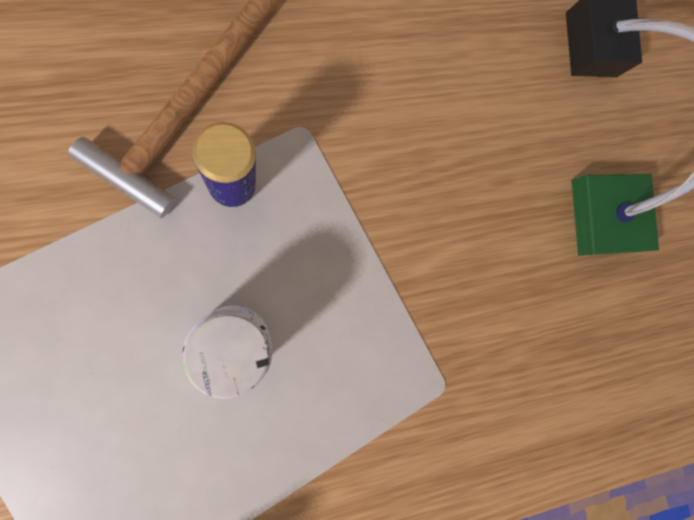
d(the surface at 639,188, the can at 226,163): 53 cm.
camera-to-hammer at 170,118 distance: 48 cm.
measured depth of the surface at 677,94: 65 cm.
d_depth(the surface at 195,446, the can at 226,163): 11 cm.
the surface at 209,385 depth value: 39 cm.
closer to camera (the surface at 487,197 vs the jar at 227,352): The jar at 227,352.
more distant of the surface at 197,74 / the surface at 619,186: The surface at 619,186.
